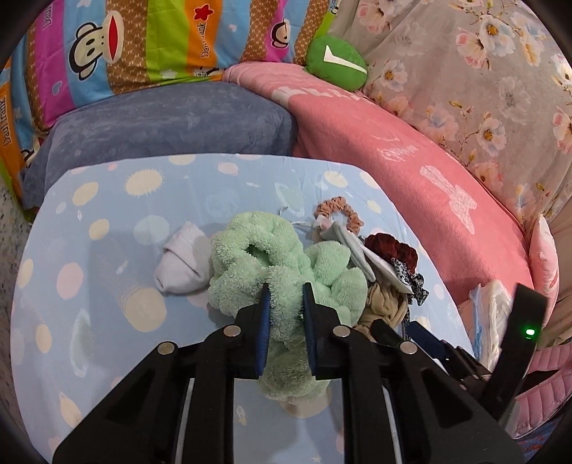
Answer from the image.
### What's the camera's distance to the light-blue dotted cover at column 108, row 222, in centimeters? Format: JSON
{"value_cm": 21.7}

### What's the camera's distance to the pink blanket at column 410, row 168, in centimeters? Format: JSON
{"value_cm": 46.8}

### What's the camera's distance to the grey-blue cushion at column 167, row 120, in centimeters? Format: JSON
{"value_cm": 42.0}

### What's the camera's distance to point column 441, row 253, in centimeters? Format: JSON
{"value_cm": 42.7}

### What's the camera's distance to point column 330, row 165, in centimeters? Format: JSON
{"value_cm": 44.3}

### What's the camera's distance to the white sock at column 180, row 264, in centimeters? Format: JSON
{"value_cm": 18.5}

